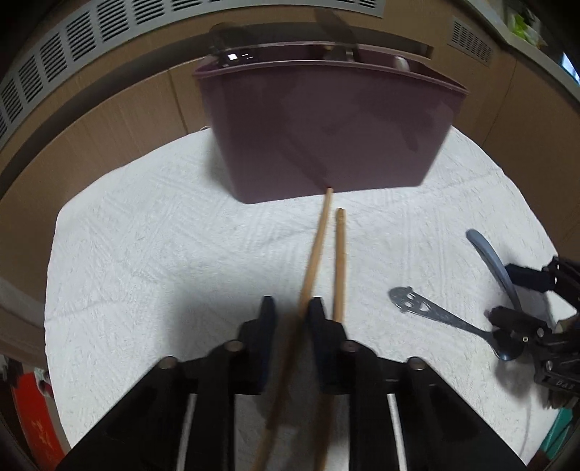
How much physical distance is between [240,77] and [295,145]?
0.055 metres

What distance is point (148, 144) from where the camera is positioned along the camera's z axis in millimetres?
209

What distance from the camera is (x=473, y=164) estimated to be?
8.09 inches

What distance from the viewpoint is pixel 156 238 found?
151mm

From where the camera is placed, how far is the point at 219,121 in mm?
106

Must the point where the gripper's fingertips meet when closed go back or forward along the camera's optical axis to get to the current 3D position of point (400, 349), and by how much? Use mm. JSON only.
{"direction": "back", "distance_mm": 20}

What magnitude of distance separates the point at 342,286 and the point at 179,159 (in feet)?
0.653

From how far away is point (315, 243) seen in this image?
0.148m

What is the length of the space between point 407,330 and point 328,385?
7.8 cm

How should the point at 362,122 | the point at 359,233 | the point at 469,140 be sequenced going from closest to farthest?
the point at 362,122 < the point at 359,233 < the point at 469,140

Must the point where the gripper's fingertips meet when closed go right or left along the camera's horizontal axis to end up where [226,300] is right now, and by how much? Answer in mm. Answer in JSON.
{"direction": "left", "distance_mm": 39}

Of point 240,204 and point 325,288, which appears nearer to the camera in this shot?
point 325,288

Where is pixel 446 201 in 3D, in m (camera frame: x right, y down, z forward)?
(0.144, -0.040, 0.170)

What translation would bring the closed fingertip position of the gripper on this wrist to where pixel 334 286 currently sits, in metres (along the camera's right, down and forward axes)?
(0.026, -0.009, 0.001)

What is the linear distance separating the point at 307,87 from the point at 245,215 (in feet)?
0.323

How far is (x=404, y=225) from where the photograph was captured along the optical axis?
0.156 metres

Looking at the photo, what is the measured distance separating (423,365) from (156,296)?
0.153 metres

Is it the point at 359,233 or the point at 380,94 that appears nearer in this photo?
the point at 380,94

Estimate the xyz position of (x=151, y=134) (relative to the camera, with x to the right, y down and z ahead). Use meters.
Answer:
(-0.163, -0.128, 0.201)

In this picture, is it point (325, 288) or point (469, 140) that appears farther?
point (469, 140)

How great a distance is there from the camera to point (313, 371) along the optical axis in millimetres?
107

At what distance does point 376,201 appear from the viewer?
16.7cm

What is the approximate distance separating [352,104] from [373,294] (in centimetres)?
11.3

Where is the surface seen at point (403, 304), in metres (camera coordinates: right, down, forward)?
(0.070, 0.038, 0.124)

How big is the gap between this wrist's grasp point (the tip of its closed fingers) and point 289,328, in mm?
16

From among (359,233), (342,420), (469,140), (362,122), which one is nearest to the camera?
(342,420)

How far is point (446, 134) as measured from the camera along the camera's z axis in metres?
0.129
